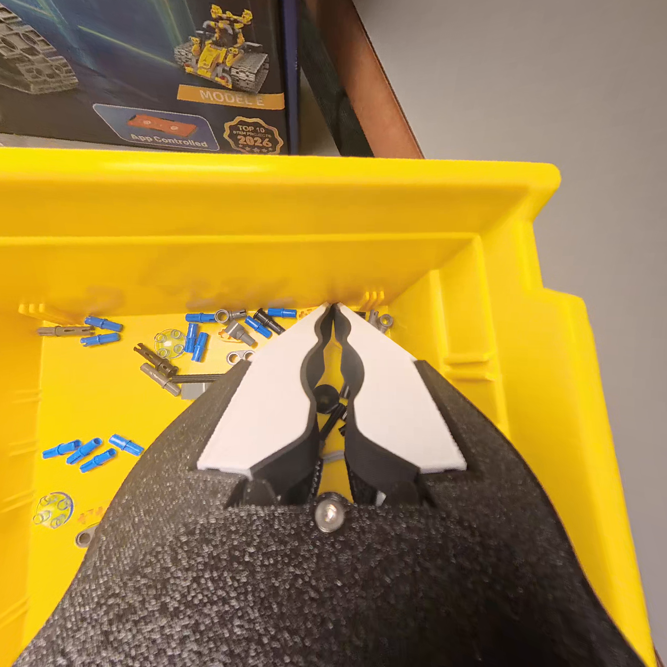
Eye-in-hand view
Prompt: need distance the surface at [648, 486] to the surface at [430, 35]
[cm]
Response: approx. 20.2 centimetres

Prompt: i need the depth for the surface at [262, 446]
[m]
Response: approx. 0.068 metres

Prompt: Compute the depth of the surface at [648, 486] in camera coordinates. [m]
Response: approx. 0.107 metres

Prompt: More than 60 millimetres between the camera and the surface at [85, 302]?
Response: yes

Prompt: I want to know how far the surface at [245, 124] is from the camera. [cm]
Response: approx. 14.2 centimetres

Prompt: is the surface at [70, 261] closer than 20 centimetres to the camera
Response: yes

